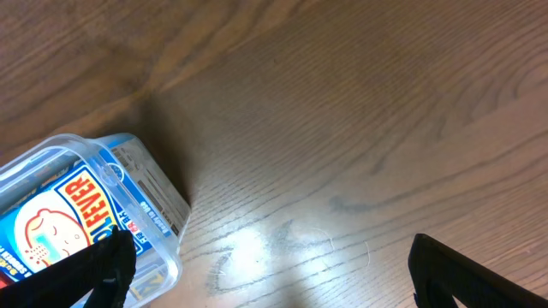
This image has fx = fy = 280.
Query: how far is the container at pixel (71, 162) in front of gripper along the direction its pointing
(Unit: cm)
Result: That'd be 13.8 centimetres.
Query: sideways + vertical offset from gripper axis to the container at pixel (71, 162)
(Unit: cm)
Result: Move 17.2 centimetres to the left and 3.4 centimetres down.
